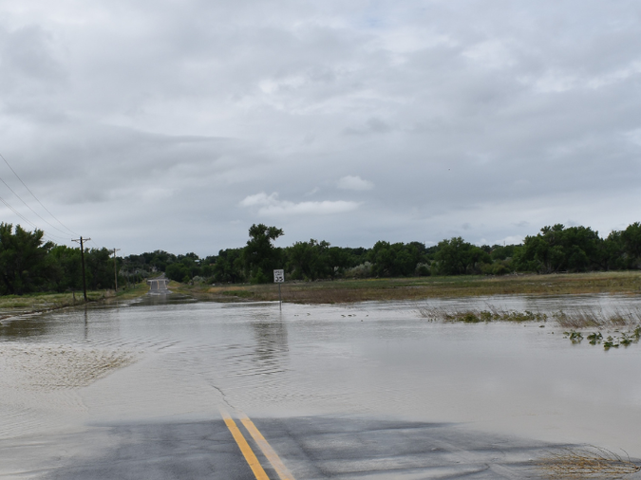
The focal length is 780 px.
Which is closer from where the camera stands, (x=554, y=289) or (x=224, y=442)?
(x=224, y=442)

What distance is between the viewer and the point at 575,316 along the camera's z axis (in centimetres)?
3198

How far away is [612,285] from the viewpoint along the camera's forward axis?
7392 centimetres

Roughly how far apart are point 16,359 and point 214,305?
131ft

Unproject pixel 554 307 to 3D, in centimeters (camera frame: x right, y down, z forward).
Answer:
(1234, 359, 4068)

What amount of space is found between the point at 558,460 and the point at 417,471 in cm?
159

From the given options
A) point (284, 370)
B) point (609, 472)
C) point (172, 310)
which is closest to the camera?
point (609, 472)

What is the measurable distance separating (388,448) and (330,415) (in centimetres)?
263

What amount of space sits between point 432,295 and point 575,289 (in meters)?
12.8

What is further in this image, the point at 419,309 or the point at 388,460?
the point at 419,309

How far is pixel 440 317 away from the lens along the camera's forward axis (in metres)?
35.4

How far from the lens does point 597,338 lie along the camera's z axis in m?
22.0

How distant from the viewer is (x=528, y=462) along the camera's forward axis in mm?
8143

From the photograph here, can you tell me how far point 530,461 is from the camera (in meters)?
8.19

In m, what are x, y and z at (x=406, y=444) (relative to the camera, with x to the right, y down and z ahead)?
(1.03, 2.43, 9.22)

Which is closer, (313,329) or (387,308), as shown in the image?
(313,329)

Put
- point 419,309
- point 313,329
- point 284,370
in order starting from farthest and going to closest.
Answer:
point 419,309 > point 313,329 > point 284,370

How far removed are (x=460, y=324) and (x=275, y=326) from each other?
7.96 m

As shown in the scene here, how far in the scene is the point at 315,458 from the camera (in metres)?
8.54

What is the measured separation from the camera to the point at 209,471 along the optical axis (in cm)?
795

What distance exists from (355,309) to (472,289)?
29432 millimetres

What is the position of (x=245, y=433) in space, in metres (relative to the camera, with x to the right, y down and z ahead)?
(-0.96, 2.50, 10.06)

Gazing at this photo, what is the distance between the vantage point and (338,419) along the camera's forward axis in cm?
1112
